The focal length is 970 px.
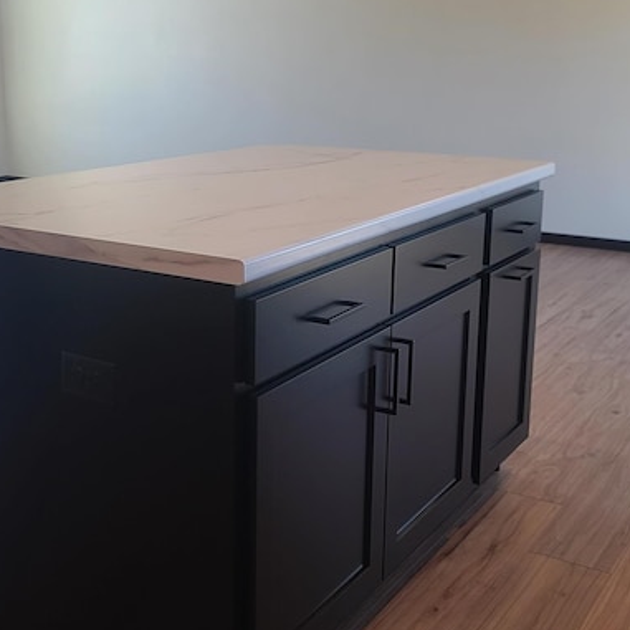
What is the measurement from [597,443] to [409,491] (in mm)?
1147

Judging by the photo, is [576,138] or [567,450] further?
[576,138]

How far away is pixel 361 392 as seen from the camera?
1.85 metres

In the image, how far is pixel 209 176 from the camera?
87.3 inches

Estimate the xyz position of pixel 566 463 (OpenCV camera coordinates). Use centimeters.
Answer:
(74, 43, 292)

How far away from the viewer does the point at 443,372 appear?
221 cm

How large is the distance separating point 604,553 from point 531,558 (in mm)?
185

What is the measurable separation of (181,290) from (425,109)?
4.95 m

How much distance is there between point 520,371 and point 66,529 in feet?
4.63

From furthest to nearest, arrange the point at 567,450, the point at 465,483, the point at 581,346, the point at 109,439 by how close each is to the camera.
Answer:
the point at 581,346 → the point at 567,450 → the point at 465,483 → the point at 109,439

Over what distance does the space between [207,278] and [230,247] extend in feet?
0.24

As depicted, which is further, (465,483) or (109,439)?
(465,483)

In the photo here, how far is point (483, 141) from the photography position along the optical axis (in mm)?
6038

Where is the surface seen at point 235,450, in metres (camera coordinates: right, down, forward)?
(-0.12, 0.21, 1.52)

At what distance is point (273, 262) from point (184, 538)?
0.48 metres

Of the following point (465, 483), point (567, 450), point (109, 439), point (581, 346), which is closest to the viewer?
point (109, 439)

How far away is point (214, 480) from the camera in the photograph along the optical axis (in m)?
1.54

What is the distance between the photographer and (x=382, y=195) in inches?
79.1

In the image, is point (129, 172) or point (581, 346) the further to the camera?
point (581, 346)

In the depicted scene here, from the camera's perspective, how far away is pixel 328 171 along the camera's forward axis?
2360 mm

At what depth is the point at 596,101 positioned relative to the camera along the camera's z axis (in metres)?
5.67

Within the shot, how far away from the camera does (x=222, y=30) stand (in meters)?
6.85

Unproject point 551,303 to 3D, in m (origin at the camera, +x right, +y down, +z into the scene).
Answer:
(1.13, -0.06, 4.70)
